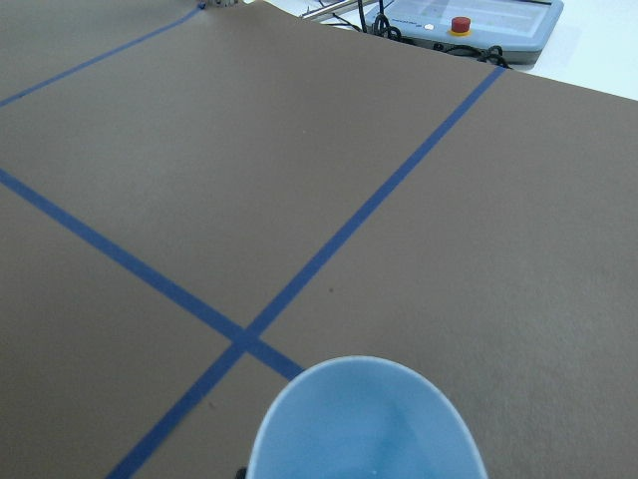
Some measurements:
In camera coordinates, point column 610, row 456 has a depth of 21.2 cm.
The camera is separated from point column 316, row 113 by 43.3 cm.
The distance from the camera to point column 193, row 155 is 39.3 cm.
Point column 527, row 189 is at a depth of 34.7 cm.
